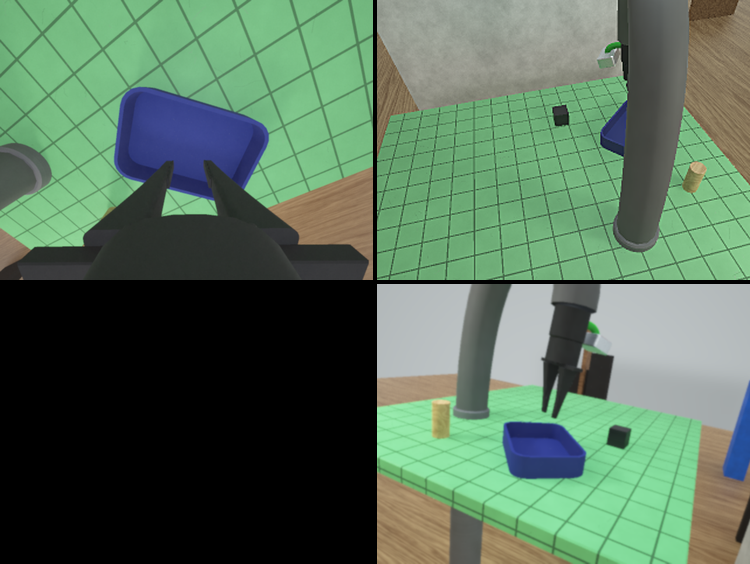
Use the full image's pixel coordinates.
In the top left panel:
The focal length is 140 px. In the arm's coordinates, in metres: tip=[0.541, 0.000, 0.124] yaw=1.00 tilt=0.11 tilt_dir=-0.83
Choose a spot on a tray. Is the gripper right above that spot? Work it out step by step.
Tray: pixel (185, 140)
Where the gripper would land: (189, 137)
Gap right in the picture ~ -0.007 m
Gap up in the picture ~ -0.003 m
Picture right, in the arm's axes = (cos(yaw), sin(yaw)) = (cos(1.00), sin(1.00)) = (0.540, 0.841)
Picture up, in the arm's axes = (-sin(yaw), cos(yaw)) = (-0.841, 0.540)
Move = gap right * picture right + gap up * picture up = -0.007 * (0.540, 0.841) + (-0.003) * (-0.841, 0.540) = (-0.001, -0.008) m
Goal = tip + move = (0.541, 0.000) + (-0.001, -0.008) = (0.540, -0.008) m
Distance to move = sqrt((-0.001)**2 + (-0.008)**2) = 0.008 m
Lined up (within 0.02 m)? 0.008 < 0.02, so yes
